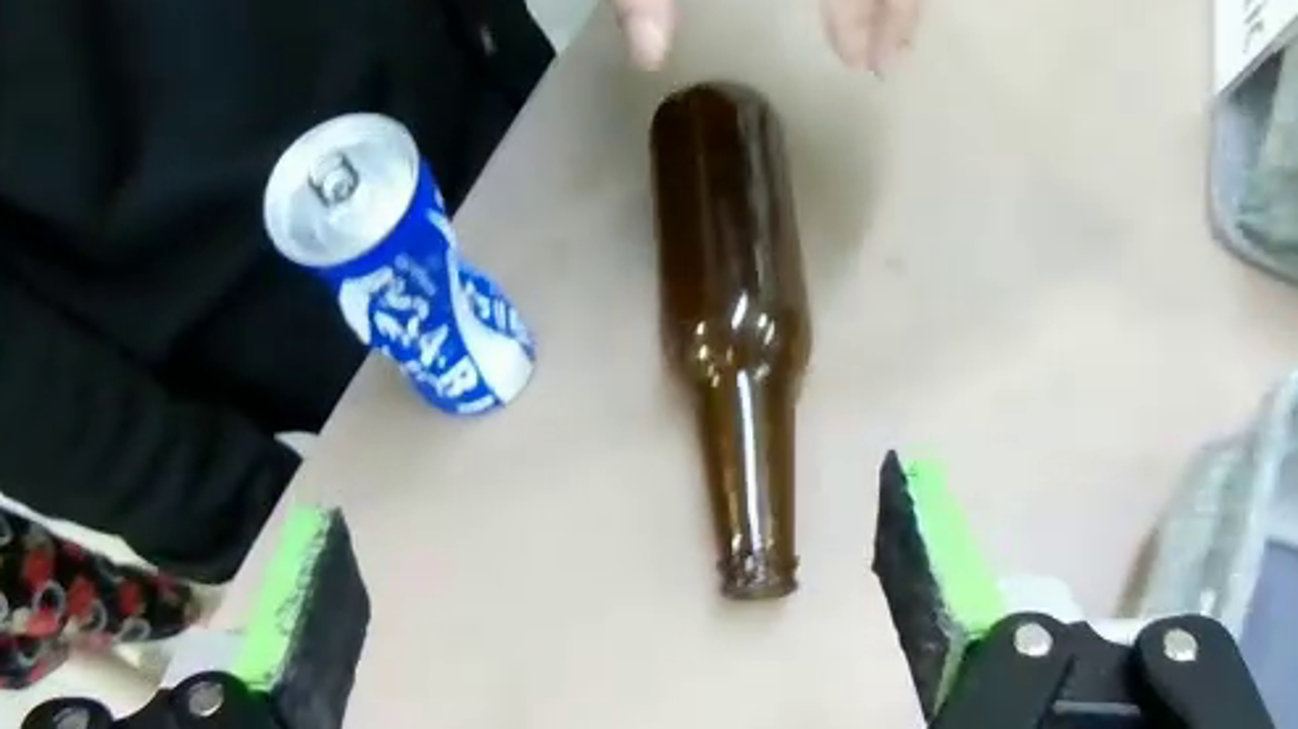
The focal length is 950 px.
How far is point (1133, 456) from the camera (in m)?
0.294
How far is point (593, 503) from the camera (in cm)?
33.9
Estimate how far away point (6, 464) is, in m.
0.332
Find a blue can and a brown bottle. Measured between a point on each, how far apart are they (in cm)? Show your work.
Blue can: at (354, 206), depth ~ 27.4 cm
Brown bottle: at (730, 253), depth ~ 32.2 cm
Difference in the image plane ~ 11.9 cm
Depth difference = 32.2 - 27.4 = 4.8 cm
Distance = sqrt(difference in the image plane**2 + depth difference**2) = sqrt(11.9**2 + 4.8**2) = 12.8 cm
